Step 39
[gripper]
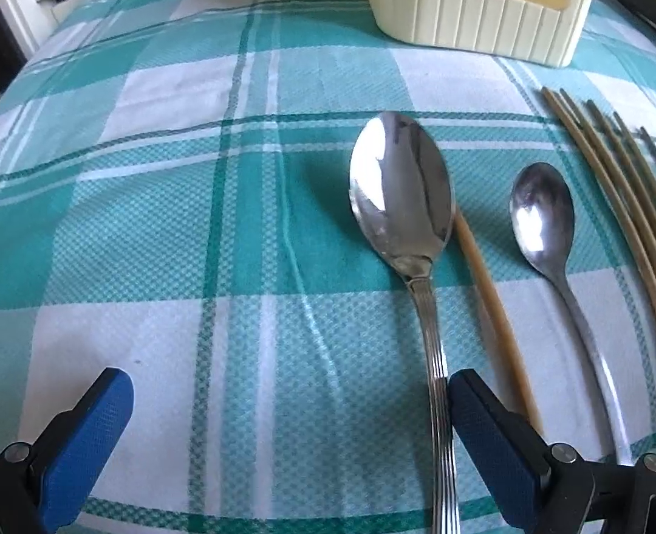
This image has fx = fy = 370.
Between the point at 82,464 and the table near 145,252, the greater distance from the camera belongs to the table near 145,252.
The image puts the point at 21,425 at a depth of ten centimetres.
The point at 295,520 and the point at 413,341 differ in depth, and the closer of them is the point at 295,520.
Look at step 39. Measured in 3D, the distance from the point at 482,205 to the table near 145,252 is fourteen centimetres.
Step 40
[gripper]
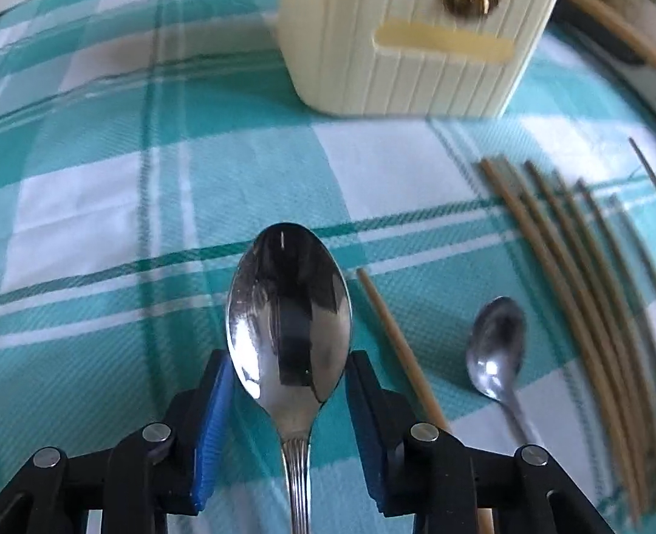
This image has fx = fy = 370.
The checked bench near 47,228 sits fifteen centimetres from the camera.
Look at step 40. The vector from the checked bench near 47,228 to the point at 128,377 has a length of nine centimetres.
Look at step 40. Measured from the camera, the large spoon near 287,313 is eleven centimetres away.
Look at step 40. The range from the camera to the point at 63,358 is twelve centimetres.
